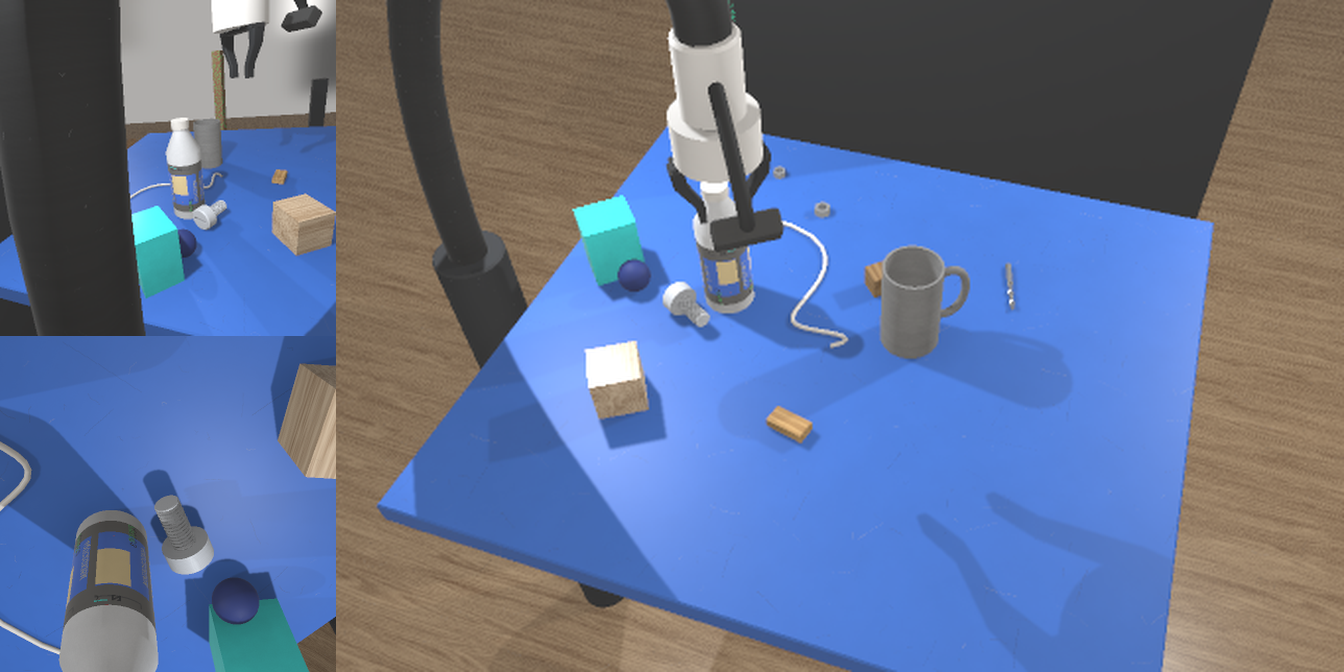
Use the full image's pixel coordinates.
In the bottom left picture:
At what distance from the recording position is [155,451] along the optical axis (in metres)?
0.315

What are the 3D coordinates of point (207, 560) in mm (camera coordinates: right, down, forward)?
(29, 44, 331)

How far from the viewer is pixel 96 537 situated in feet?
1.013

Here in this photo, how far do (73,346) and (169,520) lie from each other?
0.137 meters

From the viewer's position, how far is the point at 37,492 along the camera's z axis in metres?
0.323

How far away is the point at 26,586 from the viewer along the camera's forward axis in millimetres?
373

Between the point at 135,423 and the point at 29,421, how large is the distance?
7.5 centimetres

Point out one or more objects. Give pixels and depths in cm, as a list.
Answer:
- bottle [110,610]: 24.8 cm
- ball [235,601]: 35.7 cm
- bolt [184,541]: 32.7 cm

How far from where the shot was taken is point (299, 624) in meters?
0.429

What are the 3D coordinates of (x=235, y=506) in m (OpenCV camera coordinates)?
(0.053, 0.002, 0.348)

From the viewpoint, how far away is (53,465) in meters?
0.312

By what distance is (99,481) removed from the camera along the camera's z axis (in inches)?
12.74

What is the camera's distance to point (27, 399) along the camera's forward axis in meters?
0.284
